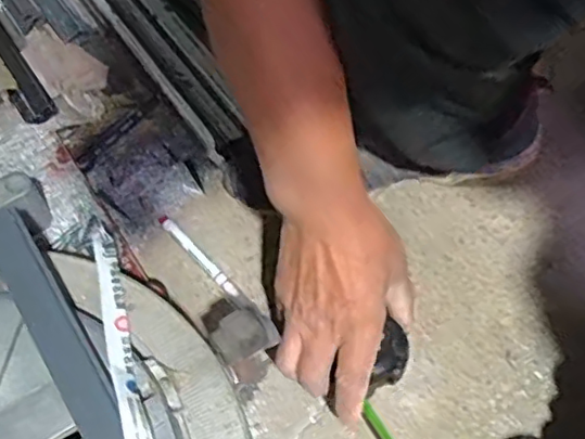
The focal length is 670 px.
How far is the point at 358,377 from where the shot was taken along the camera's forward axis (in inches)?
18.55

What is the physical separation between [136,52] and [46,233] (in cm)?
23.3

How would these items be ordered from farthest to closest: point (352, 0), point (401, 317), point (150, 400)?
1. point (401, 317)
2. point (150, 400)
3. point (352, 0)

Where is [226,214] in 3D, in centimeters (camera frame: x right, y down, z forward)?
(-6.3, -0.5, 63.5)

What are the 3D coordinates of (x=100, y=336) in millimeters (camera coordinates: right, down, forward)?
(-130, 79, 438)

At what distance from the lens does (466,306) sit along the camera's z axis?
604 millimetres

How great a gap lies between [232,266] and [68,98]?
0.236 m

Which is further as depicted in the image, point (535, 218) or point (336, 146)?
point (535, 218)

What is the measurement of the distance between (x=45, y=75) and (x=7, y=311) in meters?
0.269

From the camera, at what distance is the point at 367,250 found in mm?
464

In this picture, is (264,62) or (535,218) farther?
(535,218)

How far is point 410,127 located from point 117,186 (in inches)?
11.36

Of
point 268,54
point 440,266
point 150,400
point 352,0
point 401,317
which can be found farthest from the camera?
point 440,266

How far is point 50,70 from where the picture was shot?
0.624 metres

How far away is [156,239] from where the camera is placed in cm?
61.5

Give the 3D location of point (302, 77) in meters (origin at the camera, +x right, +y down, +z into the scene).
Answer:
(0.005, -0.081, 0.395)

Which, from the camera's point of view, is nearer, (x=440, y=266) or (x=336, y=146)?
(x=336, y=146)

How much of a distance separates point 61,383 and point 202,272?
196 millimetres

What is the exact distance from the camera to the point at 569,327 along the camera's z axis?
0.637m

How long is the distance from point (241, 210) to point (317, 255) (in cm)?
19.1

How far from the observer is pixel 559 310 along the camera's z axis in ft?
2.125

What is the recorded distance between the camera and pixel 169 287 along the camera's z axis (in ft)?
1.955

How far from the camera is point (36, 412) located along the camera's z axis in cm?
41.7
